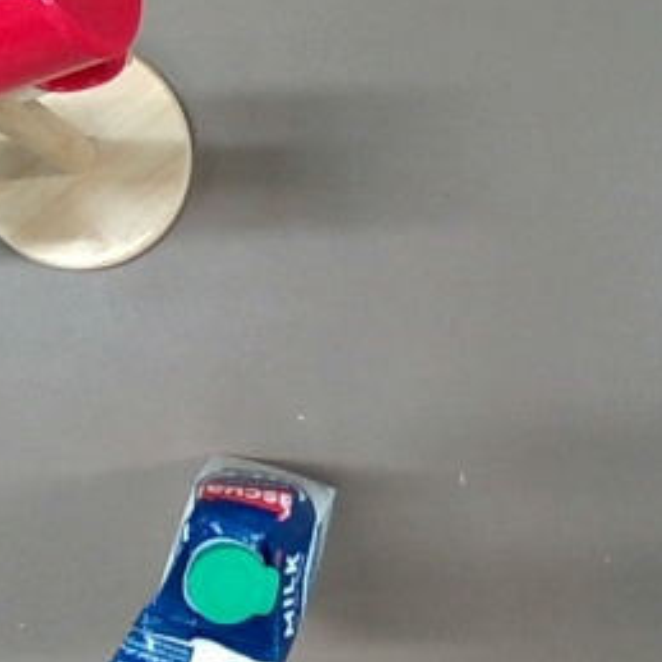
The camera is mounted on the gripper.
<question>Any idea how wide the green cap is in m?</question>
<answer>0.035m</answer>
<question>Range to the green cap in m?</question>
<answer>0.386m</answer>
